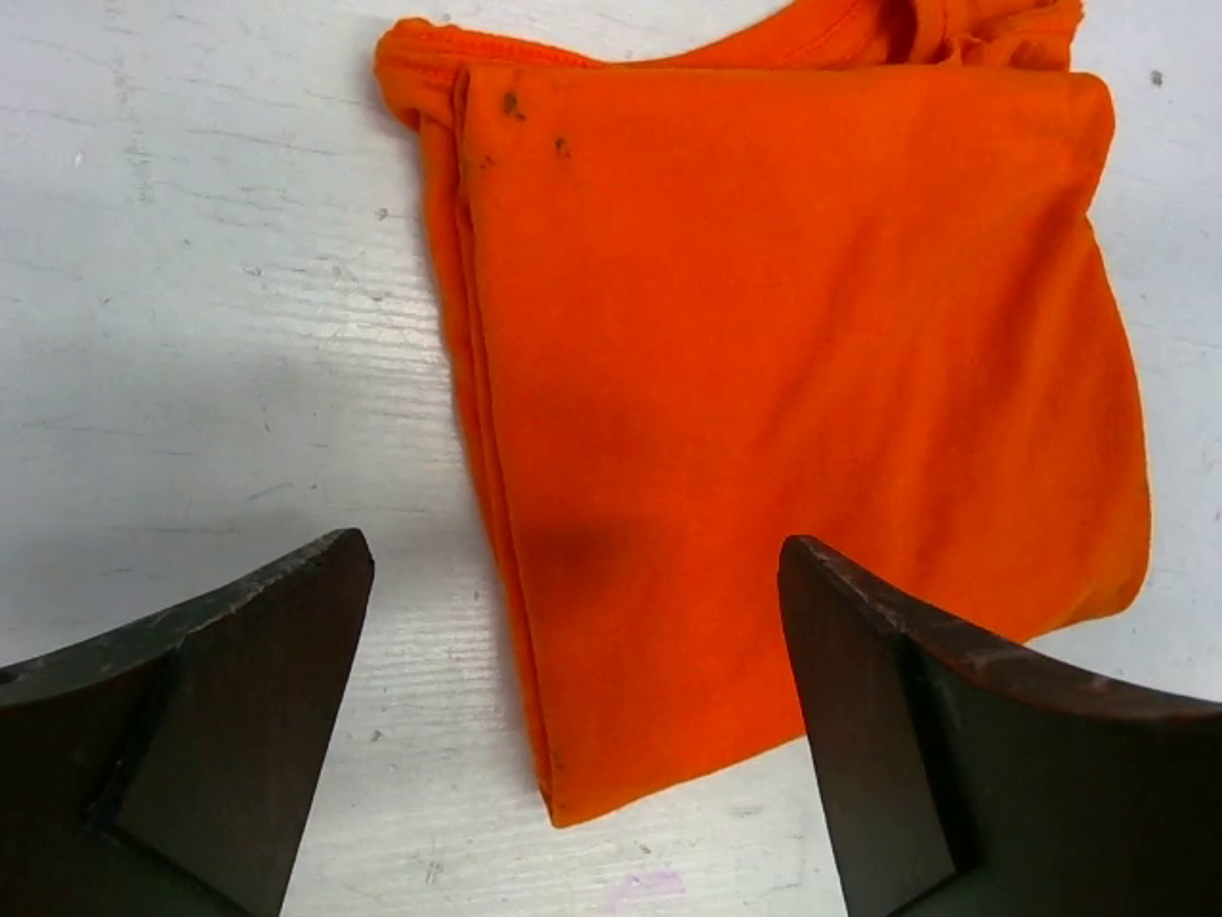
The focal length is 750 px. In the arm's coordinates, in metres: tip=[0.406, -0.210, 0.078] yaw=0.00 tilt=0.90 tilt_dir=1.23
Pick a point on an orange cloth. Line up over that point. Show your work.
Orange cloth: pixel (774, 285)
Going straight down, the gripper lands at: (512, 524)
Offset right in the picture: about 0.073 m
Offset up in the picture: about 0.063 m
Picture right, in the arm's axes = (cos(yaw), sin(yaw)) = (cos(0.00), sin(0.00)) = (1.000, 0.000)
Picture up, in the arm's axes = (-sin(yaw), cos(yaw)) = (0.000, 1.000)
Move = offset right * picture right + offset up * picture up = 0.073 * (1.000, 0.000) + 0.063 * (0.000, 1.000) = (0.073, 0.063) m
New position = tip + move = (0.406, -0.210) + (0.073, 0.063) = (0.479, -0.147) m
Length of the move = sqrt(0.073^2 + 0.063^2) = 0.096 m
Lined up to begin with (within 0.02 m)? 0.096 >= 0.02, so no
